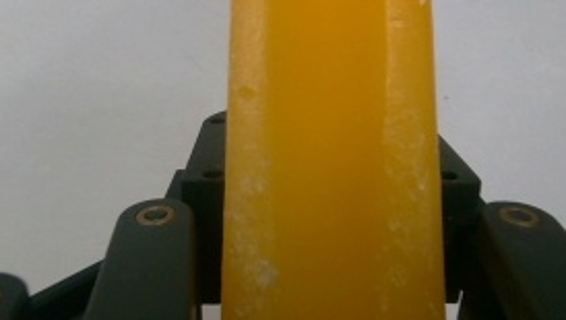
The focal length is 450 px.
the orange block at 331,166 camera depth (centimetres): 7.1
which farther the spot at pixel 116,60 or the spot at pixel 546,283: spot at pixel 116,60
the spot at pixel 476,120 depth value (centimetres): 19.0
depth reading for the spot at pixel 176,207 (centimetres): 8.0
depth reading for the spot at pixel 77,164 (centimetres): 16.9
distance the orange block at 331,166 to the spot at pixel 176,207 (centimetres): 2.9
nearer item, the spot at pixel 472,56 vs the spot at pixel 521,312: spot at pixel 521,312
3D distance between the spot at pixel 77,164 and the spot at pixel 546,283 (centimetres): 15.7
